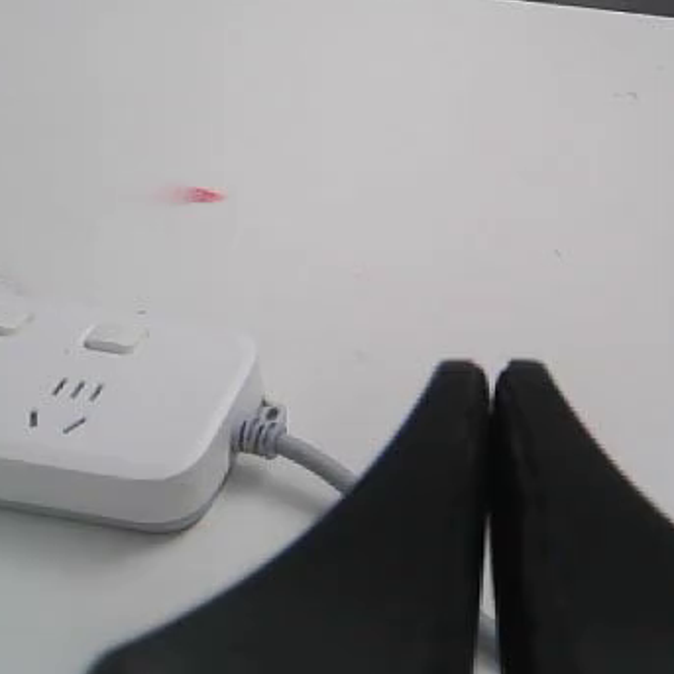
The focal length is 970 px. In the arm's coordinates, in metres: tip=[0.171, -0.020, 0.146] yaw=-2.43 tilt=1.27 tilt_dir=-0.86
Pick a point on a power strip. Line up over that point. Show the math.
Power strip: at (57, 407)
Spot straight below the gripper: below the picture
Offset right in the picture ≈ -0.124 m
Offset up in the picture ≈ 0.127 m
Picture right, in the arm's axes = (cos(yaw), sin(yaw)) = (cos(-2.43), sin(-2.43)) = (-0.757, -0.653)
Picture up, in the arm's axes = (-sin(yaw), cos(yaw)) = (0.653, -0.757)
Move = offset right · picture right + offset up · picture up = -0.124 · (-0.757, -0.653) + 0.127 · (0.653, -0.757) = (0.177, -0.015) m
Goal = tip + move = (0.171, -0.020) + (0.177, -0.015) = (0.348, -0.035) m
Length of the move = √(0.177² + (-0.015)²) = 0.178 m
Lined up before the move (within 0.02 m)? 0.178 ≥ 0.02, so no
